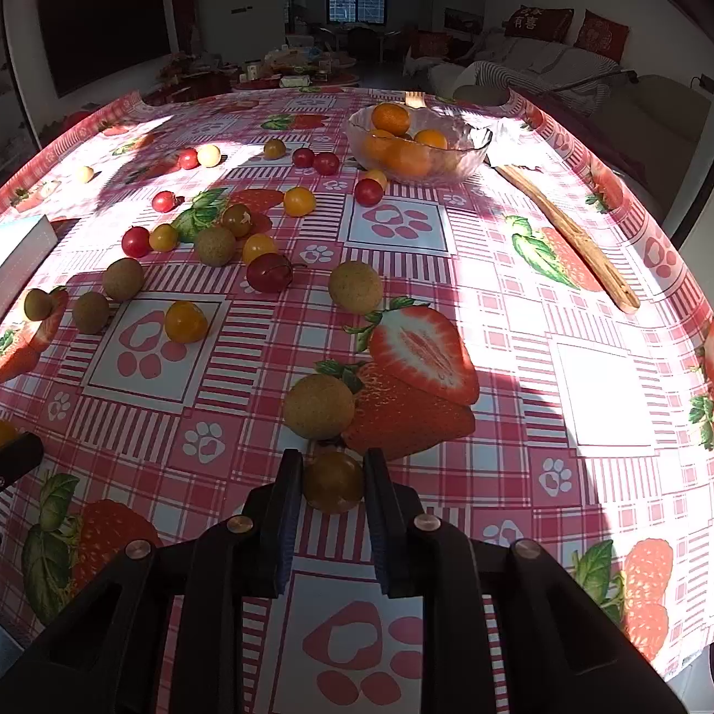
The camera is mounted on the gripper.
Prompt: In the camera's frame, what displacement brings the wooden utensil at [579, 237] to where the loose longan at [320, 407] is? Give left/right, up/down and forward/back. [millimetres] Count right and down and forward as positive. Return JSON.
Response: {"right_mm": -206, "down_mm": 123, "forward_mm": -83}

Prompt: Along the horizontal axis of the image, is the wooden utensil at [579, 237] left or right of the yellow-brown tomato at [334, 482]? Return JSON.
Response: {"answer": "right"}

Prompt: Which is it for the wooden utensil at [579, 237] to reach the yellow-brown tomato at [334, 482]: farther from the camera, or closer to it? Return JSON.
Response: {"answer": "closer"}

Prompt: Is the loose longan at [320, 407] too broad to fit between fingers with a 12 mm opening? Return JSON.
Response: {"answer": true}

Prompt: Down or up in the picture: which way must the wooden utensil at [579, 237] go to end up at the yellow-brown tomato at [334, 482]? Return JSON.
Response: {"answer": "down"}

